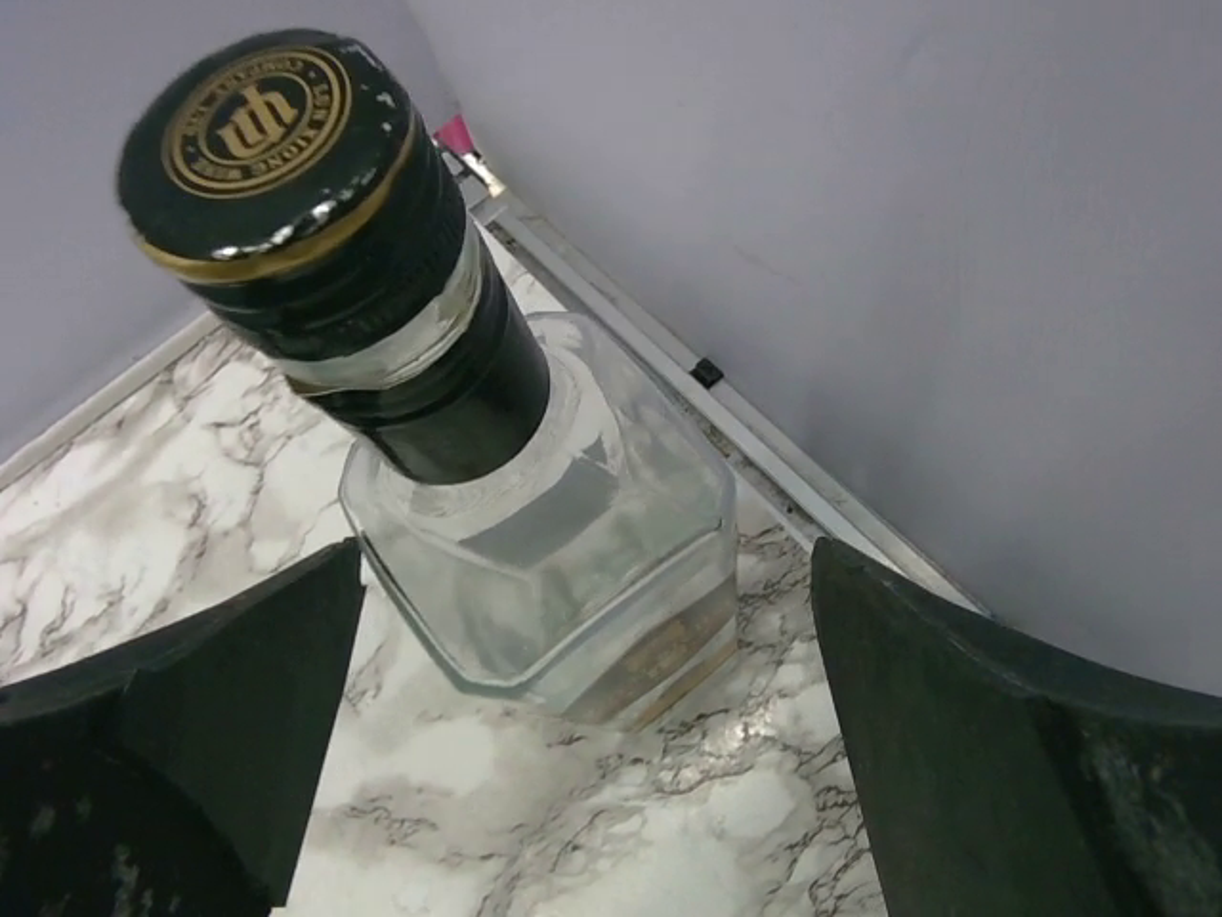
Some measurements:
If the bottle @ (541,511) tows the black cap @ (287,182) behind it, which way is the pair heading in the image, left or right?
right
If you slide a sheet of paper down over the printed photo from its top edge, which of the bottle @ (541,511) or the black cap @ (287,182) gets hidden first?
the black cap
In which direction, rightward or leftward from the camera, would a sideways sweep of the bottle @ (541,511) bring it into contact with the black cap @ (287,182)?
leftward
